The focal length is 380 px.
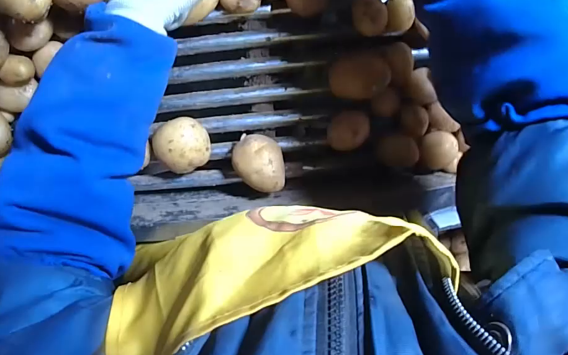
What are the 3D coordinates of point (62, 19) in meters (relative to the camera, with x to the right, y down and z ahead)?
(-0.240, -0.168, 0.338)

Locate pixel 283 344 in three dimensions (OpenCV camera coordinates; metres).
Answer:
(0.002, 0.069, 0.148)

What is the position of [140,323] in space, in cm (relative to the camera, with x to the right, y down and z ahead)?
(-7.5, 8.4, 19.0)

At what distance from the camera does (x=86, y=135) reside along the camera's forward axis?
0.234 m

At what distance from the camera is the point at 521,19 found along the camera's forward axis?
0.173 meters

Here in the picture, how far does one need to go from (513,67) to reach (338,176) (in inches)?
11.78

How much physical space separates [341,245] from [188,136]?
241 mm

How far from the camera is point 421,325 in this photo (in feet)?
0.479

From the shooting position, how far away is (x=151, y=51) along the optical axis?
0.829 ft

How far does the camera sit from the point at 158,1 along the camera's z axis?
0.254 meters

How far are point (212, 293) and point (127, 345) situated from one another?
56 millimetres

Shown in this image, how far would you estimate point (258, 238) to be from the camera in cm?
22.0

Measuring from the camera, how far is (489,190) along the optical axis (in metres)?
0.193

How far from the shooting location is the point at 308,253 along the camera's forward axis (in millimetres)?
195

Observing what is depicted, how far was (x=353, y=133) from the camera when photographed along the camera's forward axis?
0.406 meters
